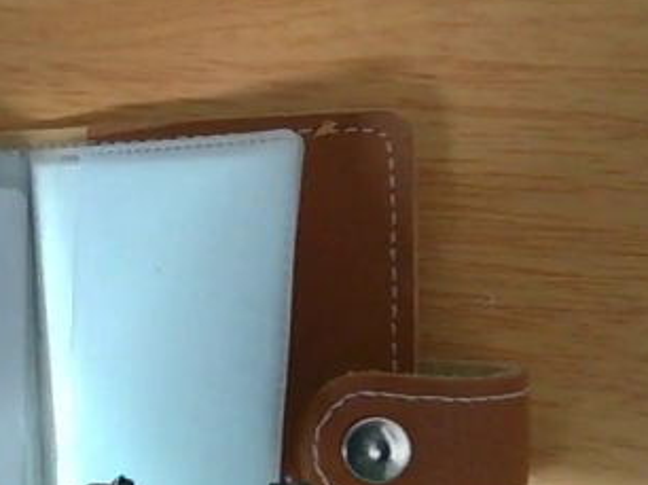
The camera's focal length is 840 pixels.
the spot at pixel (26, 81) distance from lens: 15.7 cm
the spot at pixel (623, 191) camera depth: 13.6 cm
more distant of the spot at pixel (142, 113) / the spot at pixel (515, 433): the spot at pixel (142, 113)
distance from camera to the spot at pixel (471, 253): 14.2 cm
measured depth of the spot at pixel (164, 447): 13.1 cm
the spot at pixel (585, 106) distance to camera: 13.7 cm
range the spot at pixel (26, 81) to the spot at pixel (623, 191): 10.8 cm
